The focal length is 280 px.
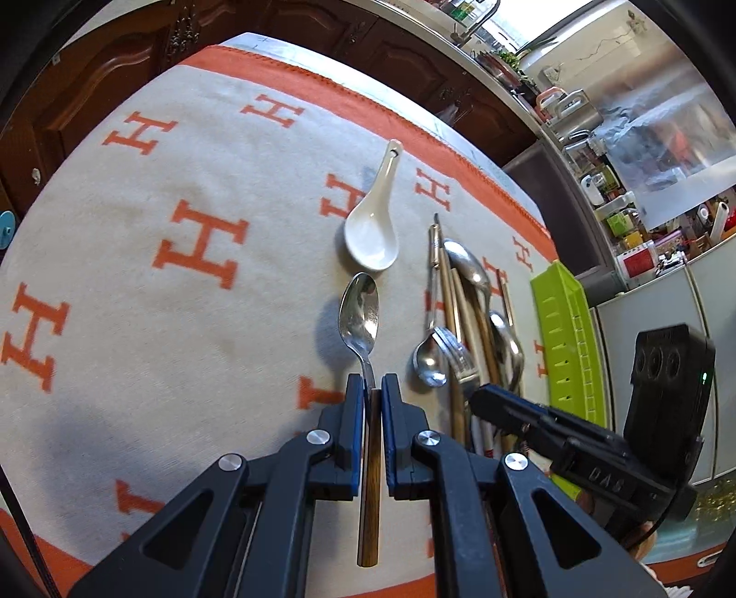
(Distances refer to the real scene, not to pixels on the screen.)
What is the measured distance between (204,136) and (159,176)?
49mm

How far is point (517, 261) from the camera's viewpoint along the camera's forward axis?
32.2cm

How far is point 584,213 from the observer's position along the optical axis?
0.630 meters

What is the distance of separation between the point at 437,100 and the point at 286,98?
80.6cm

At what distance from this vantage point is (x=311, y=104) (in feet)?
0.706

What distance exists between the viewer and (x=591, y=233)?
0.615 meters

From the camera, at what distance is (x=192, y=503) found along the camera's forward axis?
4.9 centimetres

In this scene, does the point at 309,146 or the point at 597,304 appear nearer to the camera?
the point at 309,146

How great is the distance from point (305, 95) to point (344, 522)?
0.342 meters

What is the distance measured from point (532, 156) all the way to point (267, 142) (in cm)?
105.3

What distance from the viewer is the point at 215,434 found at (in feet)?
0.339

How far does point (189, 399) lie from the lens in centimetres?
10.2

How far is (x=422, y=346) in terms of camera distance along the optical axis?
0.172m

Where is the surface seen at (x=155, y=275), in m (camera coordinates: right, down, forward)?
(-0.103, -0.018, 0.109)

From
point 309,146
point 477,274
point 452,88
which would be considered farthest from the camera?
point 452,88

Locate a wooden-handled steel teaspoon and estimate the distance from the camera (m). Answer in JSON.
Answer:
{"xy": [360, 318], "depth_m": 0.139}

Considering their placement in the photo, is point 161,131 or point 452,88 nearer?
point 161,131

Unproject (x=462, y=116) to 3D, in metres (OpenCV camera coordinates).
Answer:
(0.337, -0.696, 0.787)
